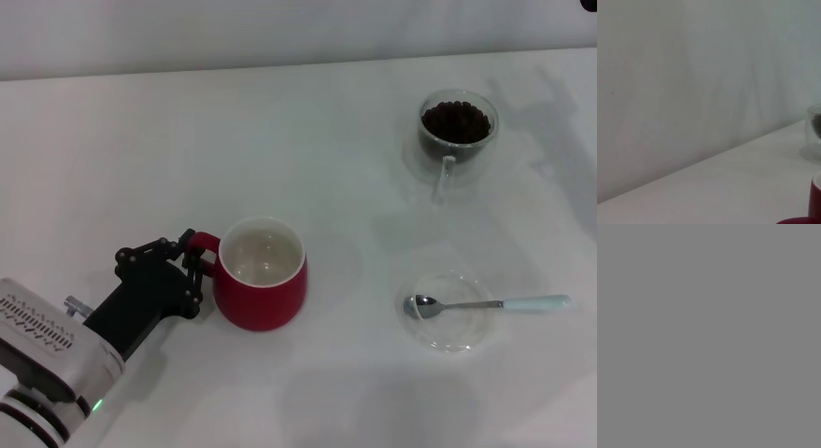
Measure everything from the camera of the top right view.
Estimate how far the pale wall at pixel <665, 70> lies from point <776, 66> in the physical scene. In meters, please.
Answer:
0.316 m
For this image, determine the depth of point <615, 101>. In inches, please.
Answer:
18.6 in
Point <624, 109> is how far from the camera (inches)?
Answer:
19.0 in
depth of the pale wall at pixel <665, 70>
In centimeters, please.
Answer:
52.6 cm
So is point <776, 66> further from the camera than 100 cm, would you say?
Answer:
No
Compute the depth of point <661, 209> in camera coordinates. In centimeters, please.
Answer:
44.1 cm
